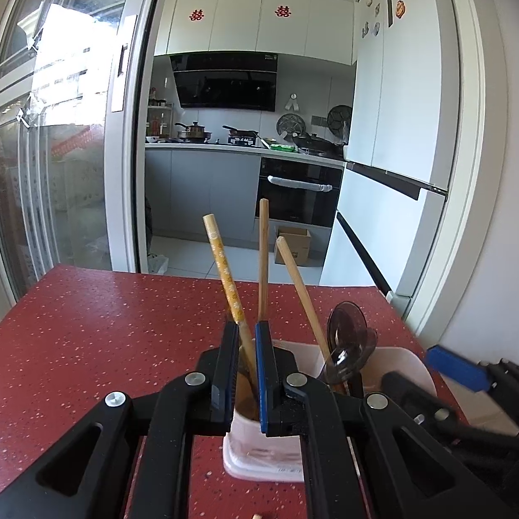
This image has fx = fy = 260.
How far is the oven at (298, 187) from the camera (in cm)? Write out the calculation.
Actual size ≈ 45.3 cm
Edges: (293, 222), (302, 162)
Size in pixels = √((302 − 293)² + (222 − 162)²) = 61 px
Depth = focal length × actual size / size in pixels = 260 × 45.3 / 61 = 193.1 cm
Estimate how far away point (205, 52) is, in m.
1.548
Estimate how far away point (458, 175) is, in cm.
34.3
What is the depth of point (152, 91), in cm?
201.1
